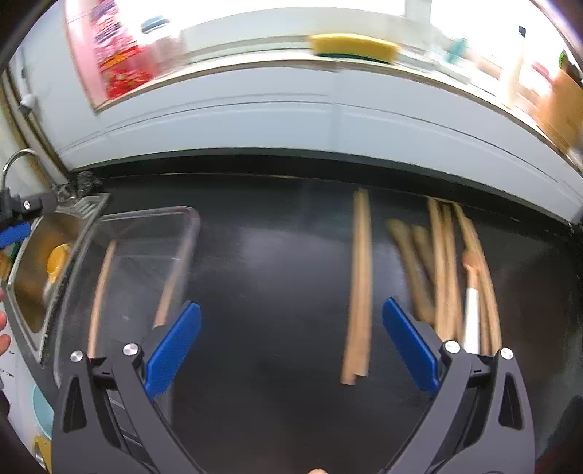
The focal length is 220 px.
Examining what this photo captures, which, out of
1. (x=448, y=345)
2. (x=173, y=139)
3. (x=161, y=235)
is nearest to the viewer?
(x=448, y=345)

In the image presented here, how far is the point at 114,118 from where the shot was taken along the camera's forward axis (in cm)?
27.8

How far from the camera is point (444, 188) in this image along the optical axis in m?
0.275

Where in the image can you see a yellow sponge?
(351, 45)

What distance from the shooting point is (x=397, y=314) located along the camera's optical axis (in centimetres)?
9.5

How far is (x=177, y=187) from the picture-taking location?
1.121ft

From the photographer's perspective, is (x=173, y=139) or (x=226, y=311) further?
(x=173, y=139)

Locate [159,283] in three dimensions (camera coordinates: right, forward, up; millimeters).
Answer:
(-163, 242, -56)

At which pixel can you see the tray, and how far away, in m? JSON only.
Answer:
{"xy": [153, 215], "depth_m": 0.251}

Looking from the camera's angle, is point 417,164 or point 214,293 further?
point 417,164

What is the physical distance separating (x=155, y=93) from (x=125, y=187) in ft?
0.701

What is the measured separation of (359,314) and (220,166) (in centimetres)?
29.4

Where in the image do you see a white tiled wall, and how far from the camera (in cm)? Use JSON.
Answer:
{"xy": [291, 120], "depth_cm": 27.0}

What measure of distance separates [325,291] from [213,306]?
0.400 feet

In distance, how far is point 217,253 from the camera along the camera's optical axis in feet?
0.867

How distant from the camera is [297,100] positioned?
24.3cm

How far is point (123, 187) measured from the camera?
365 mm

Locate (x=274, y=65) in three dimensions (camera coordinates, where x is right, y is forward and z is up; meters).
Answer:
(-0.018, 0.206, 0.204)

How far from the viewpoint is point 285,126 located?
279 millimetres

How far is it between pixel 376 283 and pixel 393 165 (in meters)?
0.167
